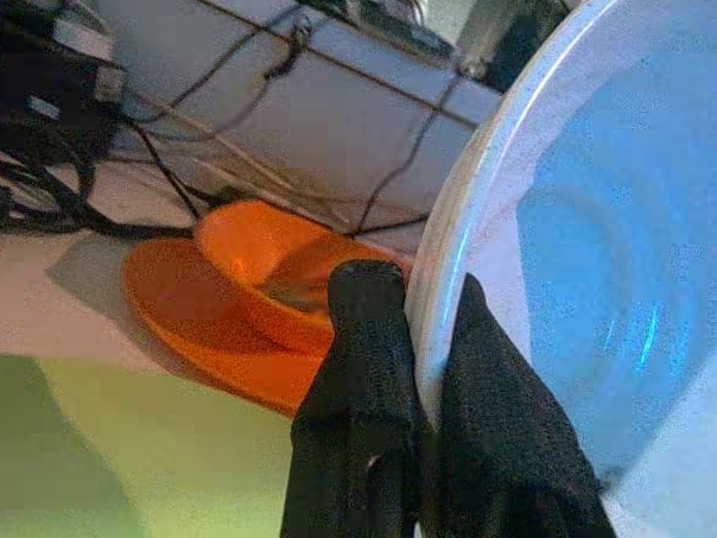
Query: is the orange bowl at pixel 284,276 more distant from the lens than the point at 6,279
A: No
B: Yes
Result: B
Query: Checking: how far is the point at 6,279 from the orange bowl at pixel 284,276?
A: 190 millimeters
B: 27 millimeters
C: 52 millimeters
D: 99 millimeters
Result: A
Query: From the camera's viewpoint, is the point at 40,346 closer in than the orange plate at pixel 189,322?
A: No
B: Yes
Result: B
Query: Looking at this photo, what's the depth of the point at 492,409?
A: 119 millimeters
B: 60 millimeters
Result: B
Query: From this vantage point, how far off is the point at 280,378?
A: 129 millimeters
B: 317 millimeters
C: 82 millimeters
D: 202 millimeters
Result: B
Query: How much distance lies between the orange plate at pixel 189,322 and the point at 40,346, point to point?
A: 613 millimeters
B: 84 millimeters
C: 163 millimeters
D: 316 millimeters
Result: B
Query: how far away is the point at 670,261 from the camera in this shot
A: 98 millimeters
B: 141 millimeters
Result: B
